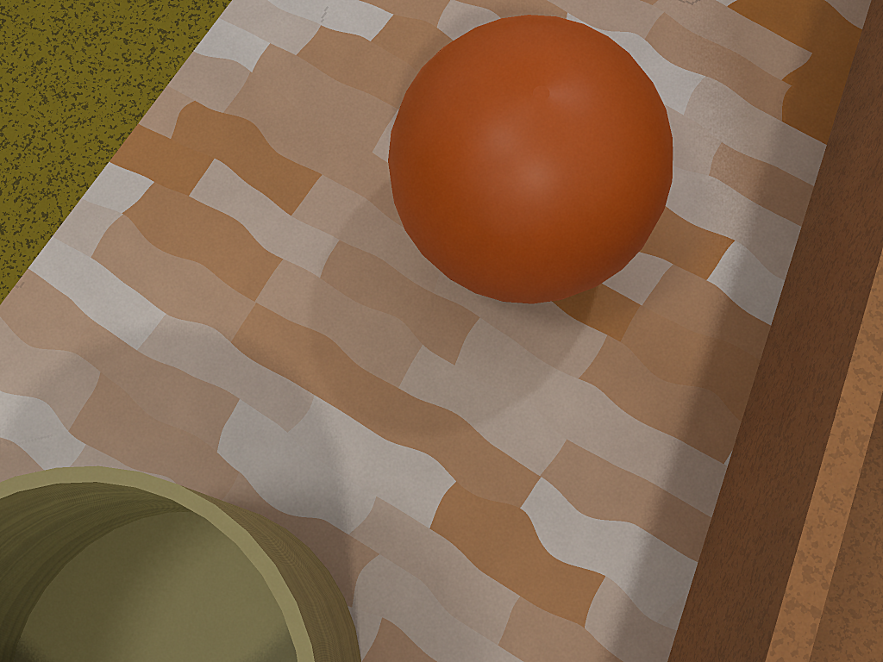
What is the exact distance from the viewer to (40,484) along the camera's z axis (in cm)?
18.1

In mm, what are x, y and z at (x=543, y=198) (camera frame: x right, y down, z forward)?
(22, -29, 210)

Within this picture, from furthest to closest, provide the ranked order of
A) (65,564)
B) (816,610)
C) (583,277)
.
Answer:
(65,564) → (583,277) → (816,610)

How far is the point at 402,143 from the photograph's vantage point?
0.744ft

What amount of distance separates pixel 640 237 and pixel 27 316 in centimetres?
17.1

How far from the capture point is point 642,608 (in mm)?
249

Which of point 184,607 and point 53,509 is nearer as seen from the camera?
point 53,509

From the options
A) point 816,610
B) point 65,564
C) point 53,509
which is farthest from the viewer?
point 65,564

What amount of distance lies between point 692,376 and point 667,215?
0.05m

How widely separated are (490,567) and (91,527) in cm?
10.1

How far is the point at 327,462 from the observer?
260mm

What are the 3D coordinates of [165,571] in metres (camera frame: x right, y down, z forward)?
(-0.072, 0.062, 0.249)

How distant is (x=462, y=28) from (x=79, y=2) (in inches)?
48.18

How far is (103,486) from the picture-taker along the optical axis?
18.9 cm

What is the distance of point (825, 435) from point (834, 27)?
160 mm

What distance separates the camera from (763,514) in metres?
0.21

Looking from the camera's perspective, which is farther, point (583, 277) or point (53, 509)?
point (583, 277)

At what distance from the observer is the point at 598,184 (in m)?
0.21

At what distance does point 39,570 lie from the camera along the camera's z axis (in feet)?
0.78

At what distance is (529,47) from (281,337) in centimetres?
10.7

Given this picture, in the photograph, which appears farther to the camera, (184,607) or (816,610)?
(184,607)

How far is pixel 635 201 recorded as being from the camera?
218 millimetres

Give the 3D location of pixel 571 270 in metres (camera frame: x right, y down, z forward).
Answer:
(0.030, -0.014, 0.223)
